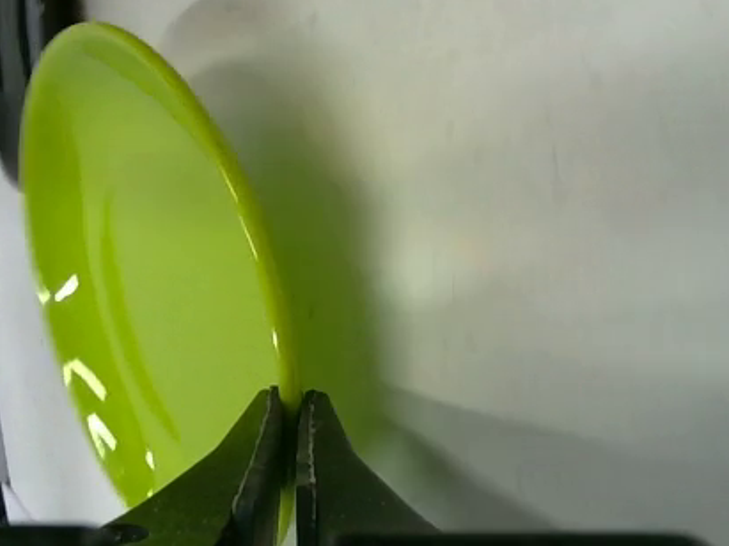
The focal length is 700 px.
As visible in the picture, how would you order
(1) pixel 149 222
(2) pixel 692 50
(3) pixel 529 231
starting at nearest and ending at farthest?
(2) pixel 692 50, (3) pixel 529 231, (1) pixel 149 222

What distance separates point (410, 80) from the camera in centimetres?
13.8

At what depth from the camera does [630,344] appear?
0.346ft

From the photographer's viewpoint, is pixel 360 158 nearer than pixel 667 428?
No

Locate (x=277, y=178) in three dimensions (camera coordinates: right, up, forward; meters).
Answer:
(-0.023, 0.024, 0.180)

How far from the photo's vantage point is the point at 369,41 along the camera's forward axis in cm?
14.6

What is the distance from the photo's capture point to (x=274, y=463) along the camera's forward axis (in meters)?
0.10

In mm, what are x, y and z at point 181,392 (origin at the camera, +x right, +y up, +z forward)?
(-58, -38, 214)

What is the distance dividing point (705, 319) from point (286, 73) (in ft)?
0.37

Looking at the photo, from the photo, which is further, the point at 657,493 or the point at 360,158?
the point at 360,158

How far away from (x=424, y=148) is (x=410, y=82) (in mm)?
13

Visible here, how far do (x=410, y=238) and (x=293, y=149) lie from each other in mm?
47

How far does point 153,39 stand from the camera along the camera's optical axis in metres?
0.23

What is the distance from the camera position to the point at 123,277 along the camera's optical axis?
233 millimetres

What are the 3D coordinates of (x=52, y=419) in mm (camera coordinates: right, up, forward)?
(-209, -98, 446)

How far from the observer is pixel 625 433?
0.11 meters

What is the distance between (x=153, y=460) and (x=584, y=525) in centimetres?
16.1

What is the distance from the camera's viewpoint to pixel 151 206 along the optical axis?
0.21 meters

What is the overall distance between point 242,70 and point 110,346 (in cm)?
11.5

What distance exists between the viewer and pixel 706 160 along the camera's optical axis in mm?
95

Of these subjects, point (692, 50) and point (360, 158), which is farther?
point (360, 158)

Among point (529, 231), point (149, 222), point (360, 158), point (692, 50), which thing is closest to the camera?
point (692, 50)
